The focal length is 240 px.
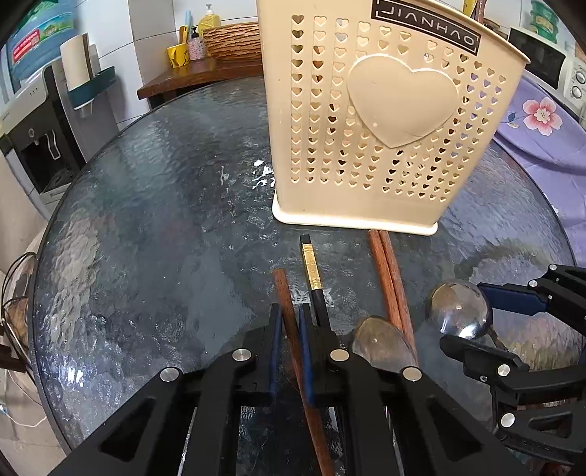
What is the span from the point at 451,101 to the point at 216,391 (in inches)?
6.09

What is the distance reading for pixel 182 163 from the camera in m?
0.224

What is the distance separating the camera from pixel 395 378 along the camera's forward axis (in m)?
0.068

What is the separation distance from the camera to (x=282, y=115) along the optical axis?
0.345ft

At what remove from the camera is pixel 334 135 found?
112 mm

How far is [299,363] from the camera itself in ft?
0.367

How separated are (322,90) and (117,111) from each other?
3.091 feet

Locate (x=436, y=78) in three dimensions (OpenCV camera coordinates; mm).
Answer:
(65, -74, 74)

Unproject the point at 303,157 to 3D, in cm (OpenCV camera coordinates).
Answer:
(0.6, -4.5, 12.6)

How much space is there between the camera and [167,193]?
19.5 cm

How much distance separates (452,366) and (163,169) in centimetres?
30.8

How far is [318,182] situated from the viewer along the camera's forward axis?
140mm

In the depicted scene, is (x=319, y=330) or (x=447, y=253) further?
(x=447, y=253)

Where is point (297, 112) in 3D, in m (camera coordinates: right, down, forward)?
(0.002, -0.061, 0.103)

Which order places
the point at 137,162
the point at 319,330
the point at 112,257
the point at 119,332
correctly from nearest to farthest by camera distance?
the point at 319,330, the point at 119,332, the point at 112,257, the point at 137,162

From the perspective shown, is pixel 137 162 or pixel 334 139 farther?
pixel 137 162

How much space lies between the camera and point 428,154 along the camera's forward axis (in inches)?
4.40

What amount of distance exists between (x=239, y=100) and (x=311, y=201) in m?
0.295

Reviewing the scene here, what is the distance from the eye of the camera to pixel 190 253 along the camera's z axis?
15.5cm

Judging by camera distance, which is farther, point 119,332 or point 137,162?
point 137,162

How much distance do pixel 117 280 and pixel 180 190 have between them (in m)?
0.100

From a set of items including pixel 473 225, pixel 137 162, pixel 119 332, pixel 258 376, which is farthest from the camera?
pixel 137 162

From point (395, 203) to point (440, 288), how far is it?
0.221 feet
